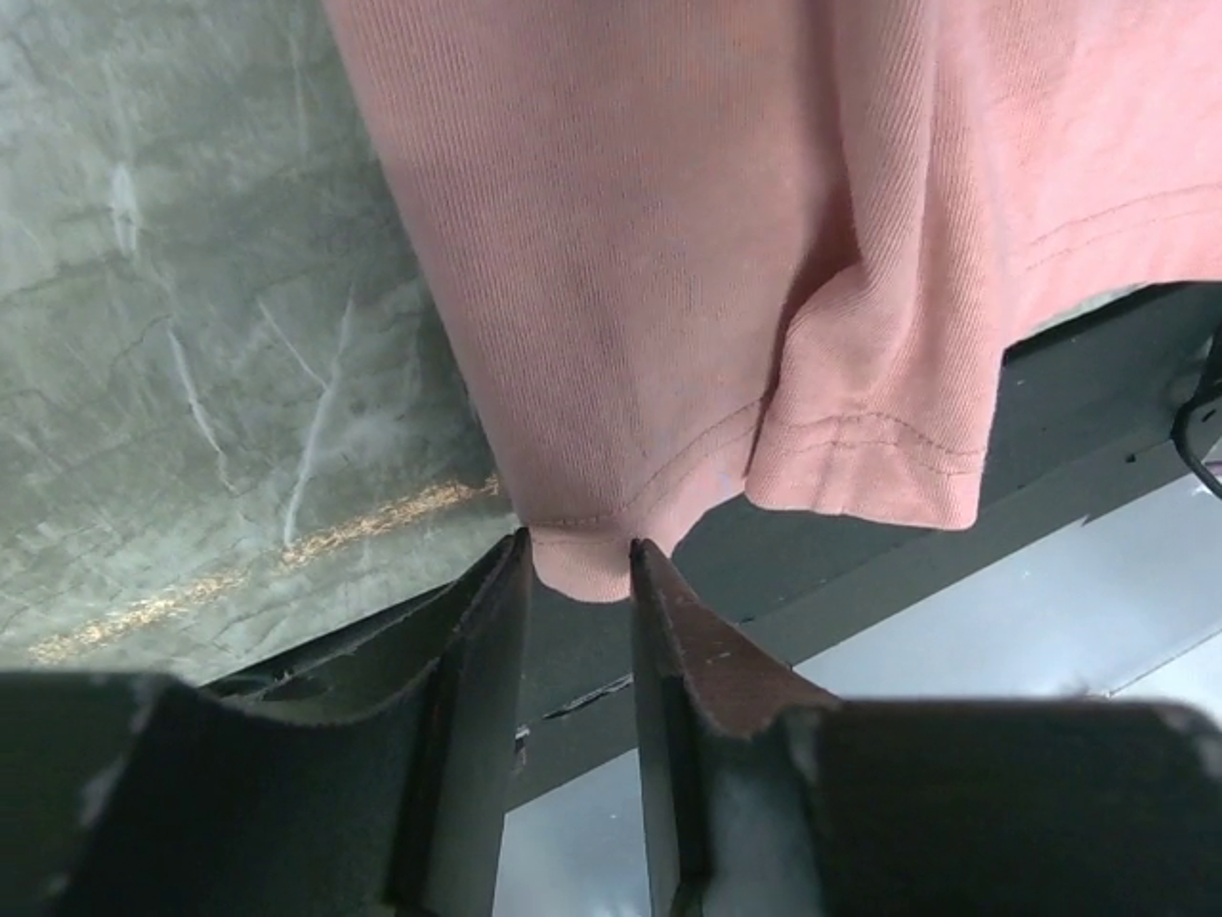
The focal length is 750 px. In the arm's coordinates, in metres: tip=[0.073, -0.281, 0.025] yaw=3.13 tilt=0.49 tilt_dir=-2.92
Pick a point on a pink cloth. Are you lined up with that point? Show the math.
Pink cloth: at (739, 243)
Where the gripper would land: (571, 539)
Gap right in the image ≈ 0.037 m
Gap up in the image ≈ 0.052 m
Image right, in the arm's axes = (cos(yaw), sin(yaw)) = (cos(3.13), sin(3.13)) = (-1.000, 0.012)
Image up, in the arm's axes = (-sin(yaw), cos(yaw)) = (-0.012, -1.000)
Move = gap right × image right + gap up × image up = 0.037 × (-1.000, 0.012) + 0.052 × (-0.012, -1.000) = (-0.038, -0.052) m
Target = tip + move = (0.073, -0.281) + (-0.038, -0.052) = (0.035, -0.333) m
Distance to move = √((-0.038)² + (-0.052)²) = 0.064 m
Lined up (within 0.02 m)? 0.064 ≥ 0.02, so no
